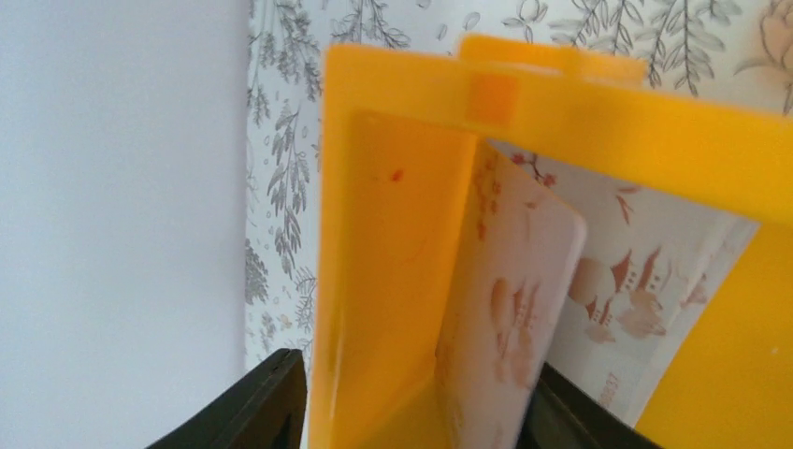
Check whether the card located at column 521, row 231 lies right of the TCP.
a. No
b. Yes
b
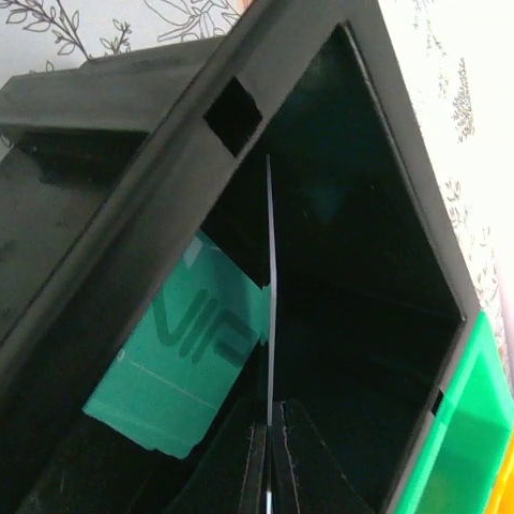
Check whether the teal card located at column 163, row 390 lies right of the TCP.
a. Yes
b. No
b
